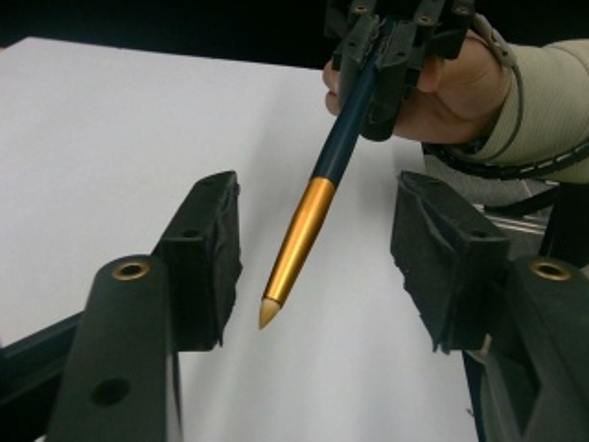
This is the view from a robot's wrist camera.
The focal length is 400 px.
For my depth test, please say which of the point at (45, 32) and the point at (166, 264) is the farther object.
point at (45, 32)

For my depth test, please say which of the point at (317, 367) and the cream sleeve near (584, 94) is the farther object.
cream sleeve near (584, 94)

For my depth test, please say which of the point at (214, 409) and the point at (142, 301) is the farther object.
point at (214, 409)

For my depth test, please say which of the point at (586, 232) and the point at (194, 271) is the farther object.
point at (586, 232)

